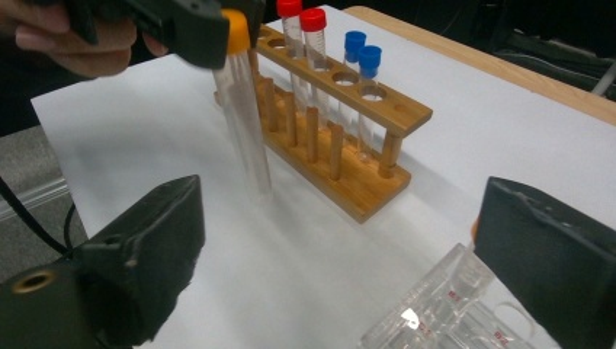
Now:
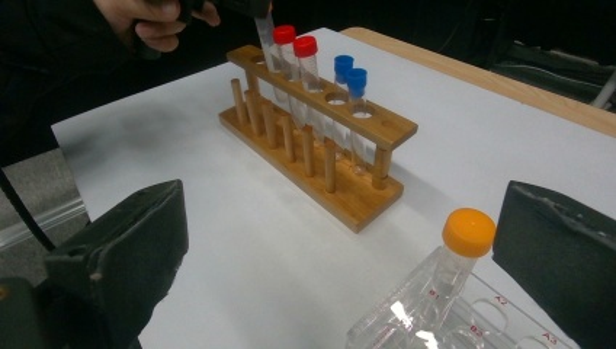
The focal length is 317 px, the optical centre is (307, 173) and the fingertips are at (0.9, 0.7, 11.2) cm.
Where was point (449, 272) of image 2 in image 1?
[470, 272]
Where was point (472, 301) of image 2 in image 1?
[495, 305]
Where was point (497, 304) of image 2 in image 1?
[520, 308]
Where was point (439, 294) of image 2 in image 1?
[459, 296]
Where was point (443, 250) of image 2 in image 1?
[466, 249]
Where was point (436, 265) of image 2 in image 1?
[456, 264]
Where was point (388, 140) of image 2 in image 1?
[402, 125]
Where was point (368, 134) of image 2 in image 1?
[379, 118]
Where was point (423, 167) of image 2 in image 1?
[430, 156]
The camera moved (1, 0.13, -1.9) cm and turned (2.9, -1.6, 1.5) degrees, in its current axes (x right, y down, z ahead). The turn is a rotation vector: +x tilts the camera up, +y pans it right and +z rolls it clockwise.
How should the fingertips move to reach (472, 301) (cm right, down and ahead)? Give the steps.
In image 1: (495, 305)
Lens distortion: small
Corrected for the turn = (495, 305) rotated by (-2.9, 1.6, -1.5) degrees = (515, 321)
Shift in x = 515 - 472 = 43 px
Pixels from centre = 515 - 307 = 208 px
Depth = (focal length * move right - pixels from centre * move ahead) / shift = (317 * 1 - 208 * (-1.9)) / 43 = (317 - (-395.2)) / 43 = 712.2 / 43 = 16.6 cm
Right of the camera: about 8.8 cm
Down from the camera: about 6.8 cm
Offset = (right, down, depth) - fingertips = (8.8, 6.8, 16.6) - (0.9, 0.7, 11.2) = (7.9, 6.1, 5.4) cm
If I closed now, would that point be between the fingertips? no
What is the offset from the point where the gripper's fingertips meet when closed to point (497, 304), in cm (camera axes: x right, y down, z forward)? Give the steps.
In image 1: (520, 308)
Lens distortion: small
Corrected for the turn = (520, 308) rotated by (-2.9, 1.6, -1.5) degrees = (542, 324)
Shift in x = 542 - 497 = 45 px
Pixels from centre = 542 - 307 = 235 px
Depth = (focal length * move right - pixels from centre * move ahead) / shift = (317 * 1 - 235 * (-1.9)) / 45 = (317 - (-446.5)) / 45 = 763.5 / 45 = 17.0 cm
Right of the camera = (x - centre x) * depth / focal length = (497 - 307) * 17.0 / 317 = 10.2 cm
Down from the camera = (y - centre y) * depth / focal length = (304 - 173) * 17.0 / 317 = 7.0 cm
Offset = (right, down, depth) - fingertips = (10.2, 7.0, 17.0) - (0.9, 0.7, 11.2) = (9.3, 6.3, 5.8) cm
If I closed now, would that point be between the fingertips? no
